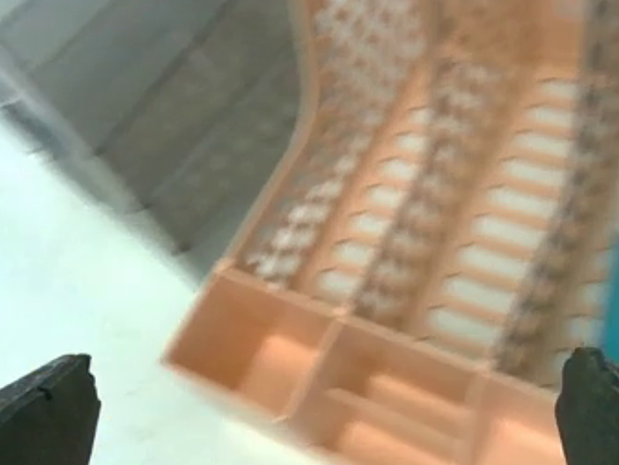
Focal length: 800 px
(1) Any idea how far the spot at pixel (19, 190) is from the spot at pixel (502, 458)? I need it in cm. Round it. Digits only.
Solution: 45
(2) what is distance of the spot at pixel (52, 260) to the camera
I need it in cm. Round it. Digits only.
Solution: 61
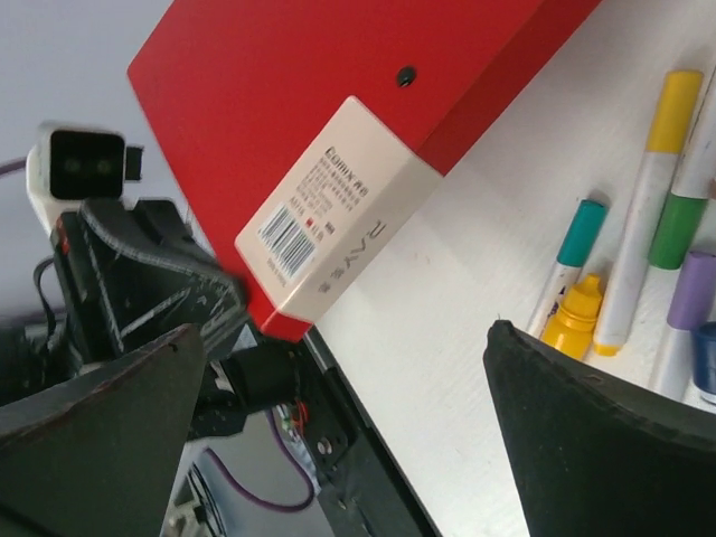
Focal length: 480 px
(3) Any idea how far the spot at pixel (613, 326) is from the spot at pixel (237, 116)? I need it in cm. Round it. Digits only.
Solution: 20
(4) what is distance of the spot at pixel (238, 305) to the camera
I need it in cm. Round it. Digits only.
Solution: 20
